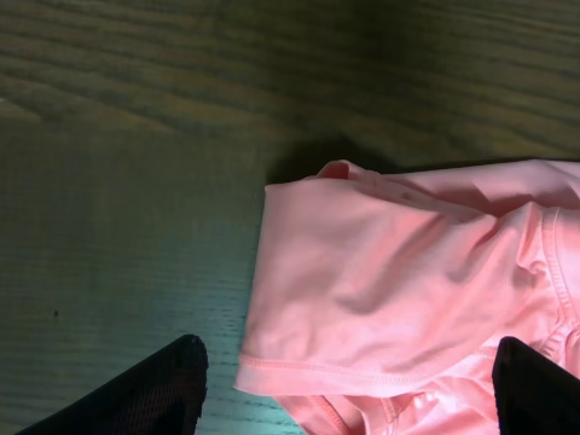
To bring the tool in line with the pink fabric at (423, 264), nudge it right.
In the gripper's forward direction, the gap from the tips to the pink fabric at (423, 264) measures 100 millimeters.
